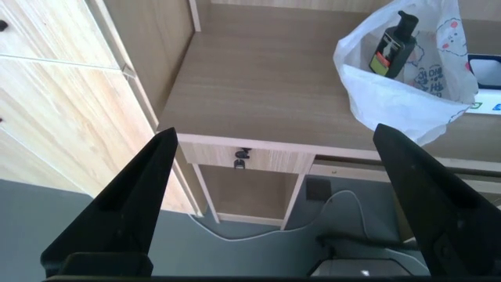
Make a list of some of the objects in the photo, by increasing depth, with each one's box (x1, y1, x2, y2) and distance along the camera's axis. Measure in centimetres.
light wooden cabinet: [0, 0, 119, 68]; 39.0 cm
black pump bottle: [369, 11, 419, 78]; 51.3 cm
white plastic bag: [333, 0, 478, 146]; 53.7 cm
light wooden cabinet: [0, 60, 153, 196]; 60.2 cm
light wooden cabinet: [0, 129, 81, 192]; 96.1 cm

